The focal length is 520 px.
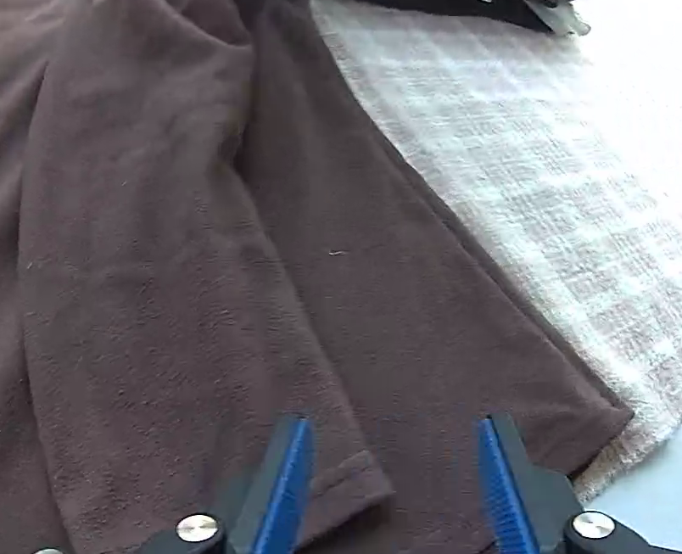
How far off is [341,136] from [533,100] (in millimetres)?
166

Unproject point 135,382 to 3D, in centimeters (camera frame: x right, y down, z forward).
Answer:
(-7.0, 3.5, 16.5)

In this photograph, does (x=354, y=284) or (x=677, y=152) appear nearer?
(x=354, y=284)

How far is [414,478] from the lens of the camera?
0.553 ft

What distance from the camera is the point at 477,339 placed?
8.00 inches

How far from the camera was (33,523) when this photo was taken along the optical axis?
0.439 feet

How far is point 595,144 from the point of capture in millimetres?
317

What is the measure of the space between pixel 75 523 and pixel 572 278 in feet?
0.774

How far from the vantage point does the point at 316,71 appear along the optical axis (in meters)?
0.263

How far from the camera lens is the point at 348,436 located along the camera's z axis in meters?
0.170

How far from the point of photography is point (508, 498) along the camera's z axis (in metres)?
0.083

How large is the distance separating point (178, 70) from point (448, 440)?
0.706ft

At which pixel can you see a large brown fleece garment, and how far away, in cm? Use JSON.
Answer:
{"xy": [133, 224], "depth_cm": 19.3}

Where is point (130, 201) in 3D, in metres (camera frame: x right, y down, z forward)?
(-0.086, -0.031, 0.198)

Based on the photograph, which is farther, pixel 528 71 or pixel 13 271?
pixel 528 71

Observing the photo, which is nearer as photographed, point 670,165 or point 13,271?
point 13,271

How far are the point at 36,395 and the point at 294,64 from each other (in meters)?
0.205

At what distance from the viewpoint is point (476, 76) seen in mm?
328

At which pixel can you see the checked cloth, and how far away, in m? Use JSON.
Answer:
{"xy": [574, 156], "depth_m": 0.302}
